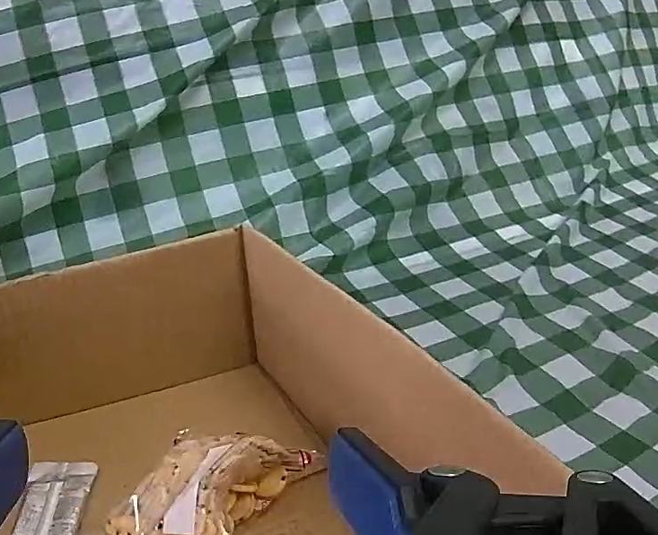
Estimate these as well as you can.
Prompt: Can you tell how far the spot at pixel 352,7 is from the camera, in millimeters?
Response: 739 mm.

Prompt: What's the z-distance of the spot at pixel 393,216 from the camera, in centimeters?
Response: 70 cm.

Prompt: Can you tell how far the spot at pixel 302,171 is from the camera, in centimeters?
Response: 70 cm.

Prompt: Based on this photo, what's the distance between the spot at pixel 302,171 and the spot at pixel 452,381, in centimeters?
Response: 47 cm.

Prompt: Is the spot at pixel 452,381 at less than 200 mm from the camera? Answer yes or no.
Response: No.

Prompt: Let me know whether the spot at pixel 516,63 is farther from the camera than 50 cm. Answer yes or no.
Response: Yes.

